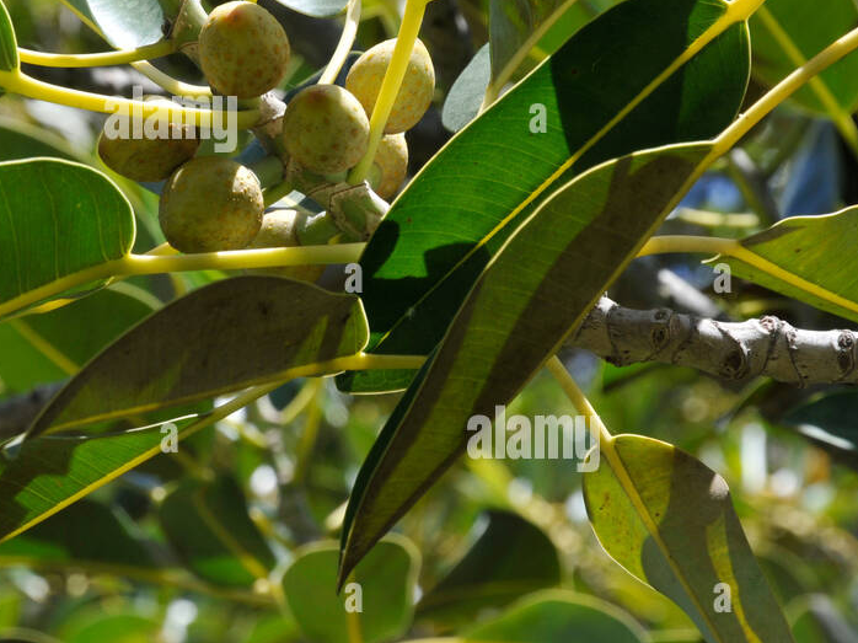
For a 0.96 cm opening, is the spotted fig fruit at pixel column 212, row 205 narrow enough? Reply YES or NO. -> NO.
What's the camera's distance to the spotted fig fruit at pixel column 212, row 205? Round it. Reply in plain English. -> In camera coordinates, the spotted fig fruit at pixel column 212, row 205 has a depth of 42 cm.
